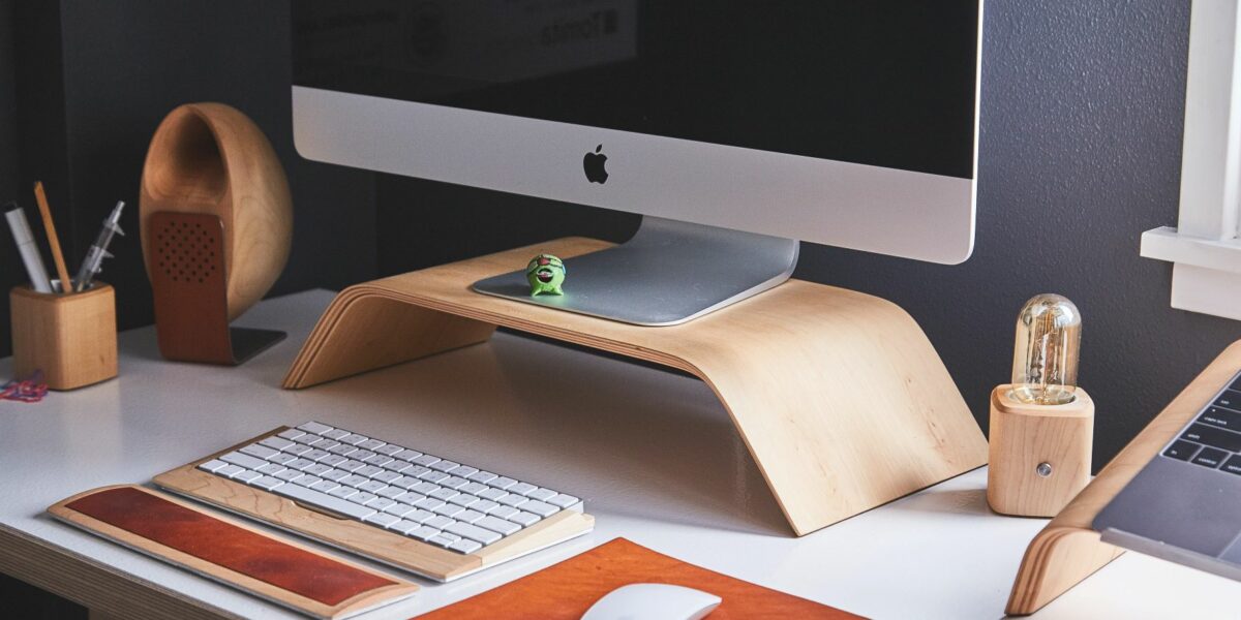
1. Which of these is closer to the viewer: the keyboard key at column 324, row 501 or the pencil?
keyboard key
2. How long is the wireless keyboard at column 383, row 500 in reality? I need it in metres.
0.28
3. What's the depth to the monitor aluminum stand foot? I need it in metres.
1.56
